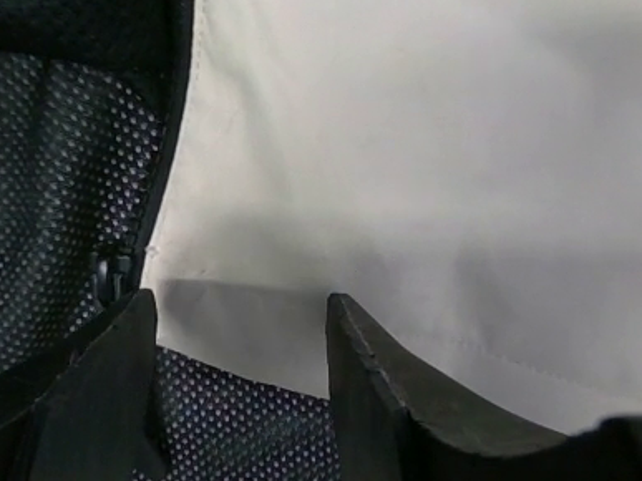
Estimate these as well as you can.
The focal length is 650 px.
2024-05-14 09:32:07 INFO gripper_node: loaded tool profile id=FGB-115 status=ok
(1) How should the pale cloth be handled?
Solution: Grip it gently by an edge and lift slowly so it doesn't snag or crease.
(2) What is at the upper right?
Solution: Plain white fabric.
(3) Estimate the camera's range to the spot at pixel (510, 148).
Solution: About 14.2 cm from the camera.
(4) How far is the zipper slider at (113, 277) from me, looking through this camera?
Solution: It's 15.1 cm away.
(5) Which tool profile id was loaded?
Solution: The loaded tool profile id was FGB-115.
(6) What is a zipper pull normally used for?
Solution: It is used to slide a zipper open or closed.
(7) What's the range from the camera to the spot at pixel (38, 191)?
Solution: The depth is 14.4 cm.
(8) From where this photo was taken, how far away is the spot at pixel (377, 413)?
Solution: That's 8.5 cm.
